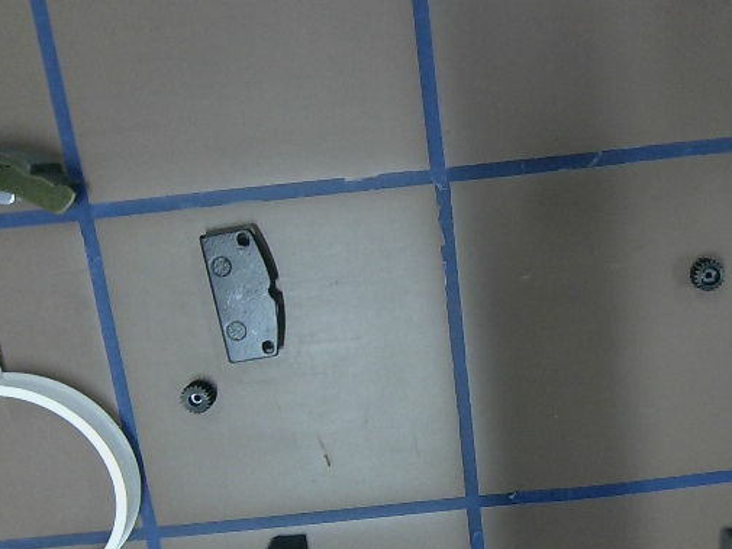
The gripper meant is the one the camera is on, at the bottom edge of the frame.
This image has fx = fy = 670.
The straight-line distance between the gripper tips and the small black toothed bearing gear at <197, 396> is 14.5 inches.
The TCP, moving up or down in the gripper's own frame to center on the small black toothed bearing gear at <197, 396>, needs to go 1.7 inches down.
